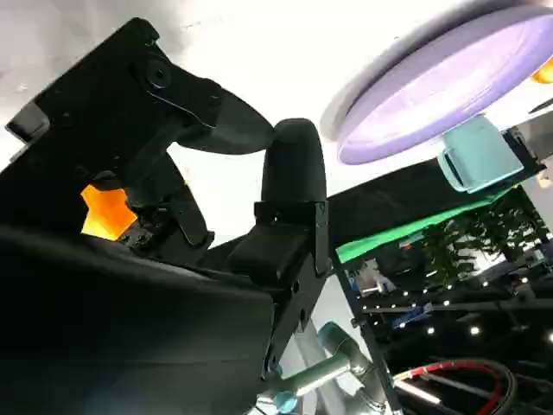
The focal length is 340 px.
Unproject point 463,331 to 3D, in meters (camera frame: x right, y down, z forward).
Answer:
(2.699, 1.747, 4.849)

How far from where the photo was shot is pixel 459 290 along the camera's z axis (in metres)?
4.861

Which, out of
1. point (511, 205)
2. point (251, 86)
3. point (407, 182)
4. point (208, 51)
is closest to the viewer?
point (208, 51)

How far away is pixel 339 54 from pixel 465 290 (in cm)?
547.3

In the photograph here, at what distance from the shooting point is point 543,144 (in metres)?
1.947

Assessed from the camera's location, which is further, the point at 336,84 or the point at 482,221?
the point at 482,221

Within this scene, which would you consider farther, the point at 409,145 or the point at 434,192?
the point at 434,192

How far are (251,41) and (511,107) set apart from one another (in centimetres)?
53.7

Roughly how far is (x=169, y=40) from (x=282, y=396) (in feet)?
3.999

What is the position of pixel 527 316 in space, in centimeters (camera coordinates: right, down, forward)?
(319.8, 134.3, 427.2)

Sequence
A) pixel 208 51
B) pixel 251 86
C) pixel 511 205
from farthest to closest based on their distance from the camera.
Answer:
1. pixel 511 205
2. pixel 251 86
3. pixel 208 51

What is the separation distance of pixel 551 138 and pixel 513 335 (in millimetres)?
3513

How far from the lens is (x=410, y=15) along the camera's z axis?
191mm

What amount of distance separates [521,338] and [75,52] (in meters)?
5.512

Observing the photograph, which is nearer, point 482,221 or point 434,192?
point 434,192

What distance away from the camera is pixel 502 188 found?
39.01 inches

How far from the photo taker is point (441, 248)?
12.848 ft

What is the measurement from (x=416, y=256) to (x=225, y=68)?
3407 mm

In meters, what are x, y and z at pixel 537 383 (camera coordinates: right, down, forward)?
(2.831, 1.875, 3.642)

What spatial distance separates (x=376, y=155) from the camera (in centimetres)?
37.6

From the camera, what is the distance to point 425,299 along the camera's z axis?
5108mm

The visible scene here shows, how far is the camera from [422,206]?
93.6 centimetres

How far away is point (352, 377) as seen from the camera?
1623mm
